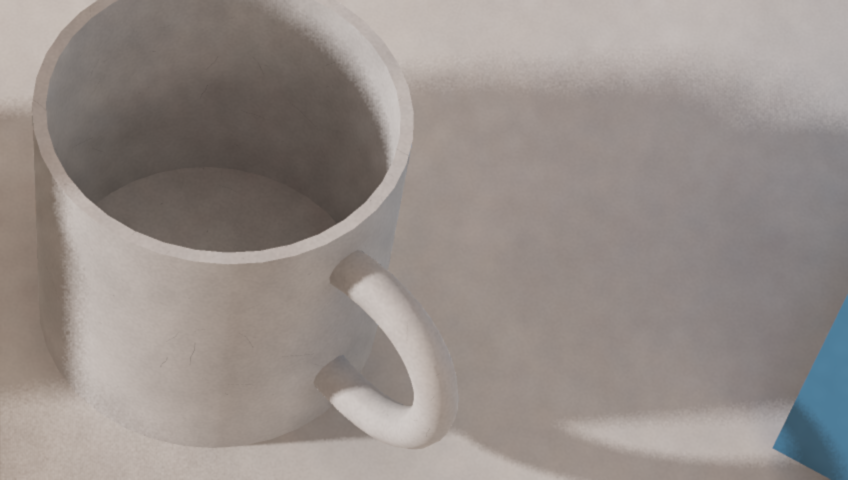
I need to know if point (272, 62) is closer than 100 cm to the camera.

yes

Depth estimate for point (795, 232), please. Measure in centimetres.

around 58.7 cm

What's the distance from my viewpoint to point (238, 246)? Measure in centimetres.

around 55.7 cm

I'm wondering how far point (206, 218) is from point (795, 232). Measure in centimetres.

around 15.7 cm

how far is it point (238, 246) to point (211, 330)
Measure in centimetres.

around 7.4 cm

